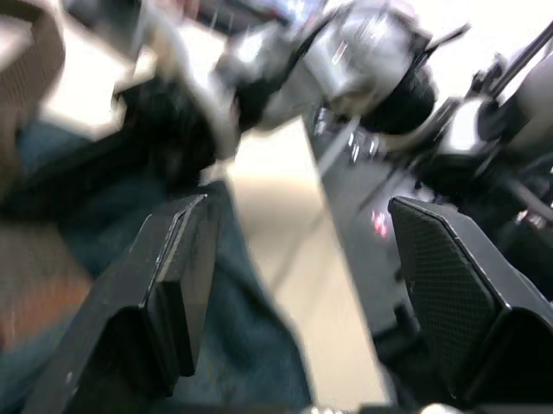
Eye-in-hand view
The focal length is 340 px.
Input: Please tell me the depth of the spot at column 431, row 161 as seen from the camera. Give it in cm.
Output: 27.7cm
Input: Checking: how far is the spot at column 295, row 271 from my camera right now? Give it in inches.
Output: 9.5in
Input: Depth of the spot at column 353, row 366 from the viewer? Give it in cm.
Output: 19.9cm
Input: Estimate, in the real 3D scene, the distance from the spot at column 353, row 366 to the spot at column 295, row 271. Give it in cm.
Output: 7.2cm
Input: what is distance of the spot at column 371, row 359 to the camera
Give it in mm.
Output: 210mm
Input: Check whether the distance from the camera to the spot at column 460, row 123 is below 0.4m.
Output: Yes
